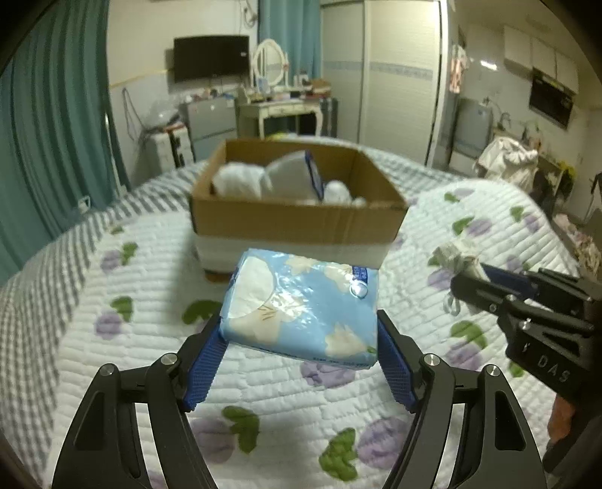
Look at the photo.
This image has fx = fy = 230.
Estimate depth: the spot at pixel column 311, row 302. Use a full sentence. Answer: From where the picture was taken, the spot at pixel column 311, row 302 is about 3.9 inches away.
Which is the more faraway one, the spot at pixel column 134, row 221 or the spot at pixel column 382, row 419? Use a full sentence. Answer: Of the spot at pixel column 134, row 221 and the spot at pixel column 382, row 419, the camera is farther from the spot at pixel column 134, row 221.
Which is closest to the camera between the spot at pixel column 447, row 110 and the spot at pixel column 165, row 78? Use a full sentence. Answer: From the camera's viewpoint, the closer of the spot at pixel column 447, row 110 and the spot at pixel column 165, row 78 is the spot at pixel column 165, row 78.
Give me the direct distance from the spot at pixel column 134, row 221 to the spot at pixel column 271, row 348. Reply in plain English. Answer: Straight-line distance, the spot at pixel column 134, row 221 to the spot at pixel column 271, row 348: 13.9 inches.
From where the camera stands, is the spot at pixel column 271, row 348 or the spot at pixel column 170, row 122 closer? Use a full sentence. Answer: Checking the spot at pixel column 271, row 348 against the spot at pixel column 170, row 122, the one with less depth is the spot at pixel column 271, row 348.
